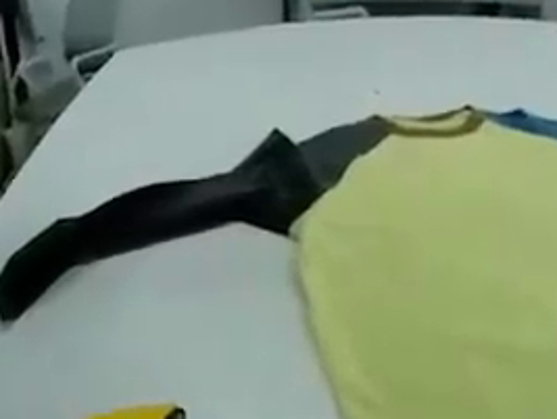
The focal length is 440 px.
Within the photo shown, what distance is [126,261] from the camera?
32.4cm

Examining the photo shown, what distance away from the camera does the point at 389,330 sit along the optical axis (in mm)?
244

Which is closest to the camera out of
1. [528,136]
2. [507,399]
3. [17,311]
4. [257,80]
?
[507,399]

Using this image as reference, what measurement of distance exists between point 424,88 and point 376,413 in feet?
1.671

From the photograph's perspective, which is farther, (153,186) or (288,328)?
(153,186)

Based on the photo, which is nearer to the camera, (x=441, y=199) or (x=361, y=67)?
(x=441, y=199)

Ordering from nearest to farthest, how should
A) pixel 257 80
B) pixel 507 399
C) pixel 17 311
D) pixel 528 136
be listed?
1. pixel 507 399
2. pixel 17 311
3. pixel 528 136
4. pixel 257 80

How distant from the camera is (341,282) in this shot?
11.11 inches

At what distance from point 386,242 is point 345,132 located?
19.9 cm

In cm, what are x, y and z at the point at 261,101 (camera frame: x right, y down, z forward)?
(-2.6, -14.5, 58.8)

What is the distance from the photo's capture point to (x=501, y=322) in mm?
235

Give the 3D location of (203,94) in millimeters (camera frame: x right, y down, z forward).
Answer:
(-116, -166, 634)

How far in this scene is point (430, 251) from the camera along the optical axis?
29.5 cm

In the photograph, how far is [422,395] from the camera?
0.205 m

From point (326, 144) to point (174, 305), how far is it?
24.4 centimetres

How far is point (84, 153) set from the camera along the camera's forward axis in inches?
19.73

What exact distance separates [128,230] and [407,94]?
411 mm

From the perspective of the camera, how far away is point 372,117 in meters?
0.506

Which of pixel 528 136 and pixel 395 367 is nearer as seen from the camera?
pixel 395 367

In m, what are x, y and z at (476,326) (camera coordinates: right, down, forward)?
(0.115, 0.070, 0.236)

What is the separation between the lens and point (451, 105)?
538 mm

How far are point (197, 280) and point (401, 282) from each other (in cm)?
13.8

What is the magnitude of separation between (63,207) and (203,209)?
156 millimetres
